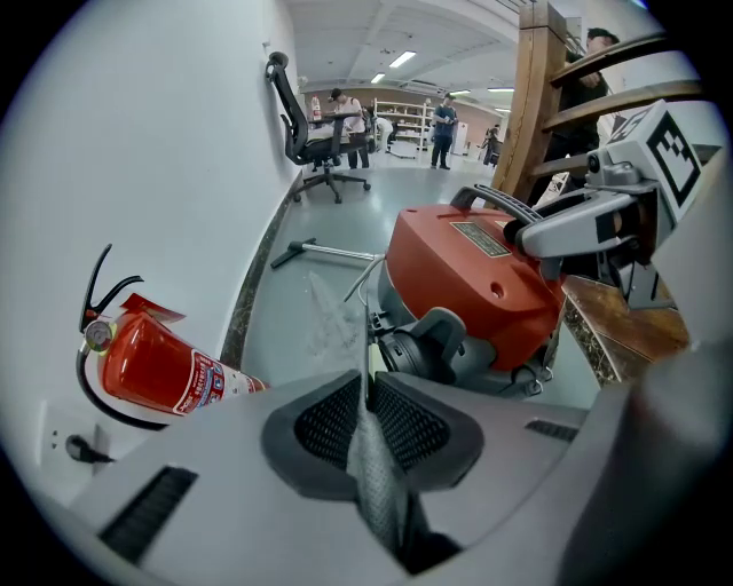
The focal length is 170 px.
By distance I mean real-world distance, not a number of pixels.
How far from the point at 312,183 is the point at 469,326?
161.7 centimetres

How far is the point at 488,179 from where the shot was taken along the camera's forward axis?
7.348 feet

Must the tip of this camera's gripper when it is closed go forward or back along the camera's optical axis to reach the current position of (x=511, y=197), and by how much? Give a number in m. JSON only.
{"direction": "forward", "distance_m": 0.022}

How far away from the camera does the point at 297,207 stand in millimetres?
1233

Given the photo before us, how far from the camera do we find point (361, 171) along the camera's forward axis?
6.482 ft

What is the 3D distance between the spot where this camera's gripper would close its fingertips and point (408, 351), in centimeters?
2.6

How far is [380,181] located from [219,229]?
1.665 metres

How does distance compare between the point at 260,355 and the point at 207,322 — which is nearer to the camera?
the point at 207,322

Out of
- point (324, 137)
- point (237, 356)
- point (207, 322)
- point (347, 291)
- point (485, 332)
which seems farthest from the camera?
point (324, 137)

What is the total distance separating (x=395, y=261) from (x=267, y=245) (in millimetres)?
859

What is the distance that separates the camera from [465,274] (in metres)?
0.107

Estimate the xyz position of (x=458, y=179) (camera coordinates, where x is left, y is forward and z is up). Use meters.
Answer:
(-1.301, 2.011, 1.577)

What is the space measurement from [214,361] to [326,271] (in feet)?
1.755

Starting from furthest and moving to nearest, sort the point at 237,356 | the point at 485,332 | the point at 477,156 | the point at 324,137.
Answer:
the point at 477,156 > the point at 324,137 > the point at 237,356 > the point at 485,332

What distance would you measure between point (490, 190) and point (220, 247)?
2.246 ft

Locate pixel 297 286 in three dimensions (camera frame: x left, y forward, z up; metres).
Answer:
(0.281, 0.669, 0.015)

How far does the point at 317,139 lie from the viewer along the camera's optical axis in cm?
91.6

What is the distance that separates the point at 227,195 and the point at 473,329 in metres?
0.791

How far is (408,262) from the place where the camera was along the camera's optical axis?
0.509ft

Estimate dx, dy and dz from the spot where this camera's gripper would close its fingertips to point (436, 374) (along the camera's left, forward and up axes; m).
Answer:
(-0.044, 0.005, -0.009)

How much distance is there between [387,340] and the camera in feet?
0.444

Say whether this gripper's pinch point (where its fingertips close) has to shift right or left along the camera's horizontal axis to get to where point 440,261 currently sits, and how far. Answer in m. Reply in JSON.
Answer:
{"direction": "right", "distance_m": 0.045}

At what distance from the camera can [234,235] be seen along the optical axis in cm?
53.6

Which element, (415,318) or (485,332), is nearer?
(485,332)

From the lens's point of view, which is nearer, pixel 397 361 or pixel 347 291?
pixel 397 361

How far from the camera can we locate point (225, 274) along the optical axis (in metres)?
0.472

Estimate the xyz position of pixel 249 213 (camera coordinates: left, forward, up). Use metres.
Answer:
(0.529, 0.649, 0.347)
